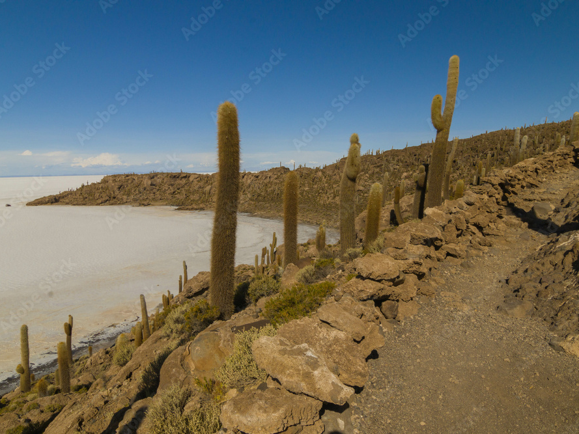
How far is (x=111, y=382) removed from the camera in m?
6.81

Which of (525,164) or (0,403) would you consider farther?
(525,164)

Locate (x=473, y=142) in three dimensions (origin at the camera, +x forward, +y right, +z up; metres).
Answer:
(42.27, 26.01, 10.58)

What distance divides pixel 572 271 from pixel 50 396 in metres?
10.9

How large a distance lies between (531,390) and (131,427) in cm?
539

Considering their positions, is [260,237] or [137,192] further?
[137,192]

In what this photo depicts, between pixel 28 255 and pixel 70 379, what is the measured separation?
17.1m

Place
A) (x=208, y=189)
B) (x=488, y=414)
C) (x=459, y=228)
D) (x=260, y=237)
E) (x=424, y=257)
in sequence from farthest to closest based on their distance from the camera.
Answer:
1. (x=208, y=189)
2. (x=260, y=237)
3. (x=459, y=228)
4. (x=424, y=257)
5. (x=488, y=414)

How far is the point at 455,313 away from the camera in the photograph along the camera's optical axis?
5236mm

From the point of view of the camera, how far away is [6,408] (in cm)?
671

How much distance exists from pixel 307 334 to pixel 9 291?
17569 mm

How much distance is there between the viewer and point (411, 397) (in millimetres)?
3558

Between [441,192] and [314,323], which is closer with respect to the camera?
[314,323]

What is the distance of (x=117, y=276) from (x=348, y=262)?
47.3 ft

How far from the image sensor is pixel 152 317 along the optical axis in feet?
37.3

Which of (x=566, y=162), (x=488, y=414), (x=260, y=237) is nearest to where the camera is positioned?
(x=488, y=414)

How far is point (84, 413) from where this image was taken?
5372 millimetres

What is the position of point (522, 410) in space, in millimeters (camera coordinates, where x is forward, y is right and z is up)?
(3286, 2553, -2120)

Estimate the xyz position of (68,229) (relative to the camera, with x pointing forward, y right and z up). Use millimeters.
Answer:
(28717, -21563, -1207)

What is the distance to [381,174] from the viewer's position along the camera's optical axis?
132 ft

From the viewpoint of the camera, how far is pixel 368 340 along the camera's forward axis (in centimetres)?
415

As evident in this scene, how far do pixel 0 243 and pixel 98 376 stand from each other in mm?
22325

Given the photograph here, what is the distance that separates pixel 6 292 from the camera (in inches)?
561
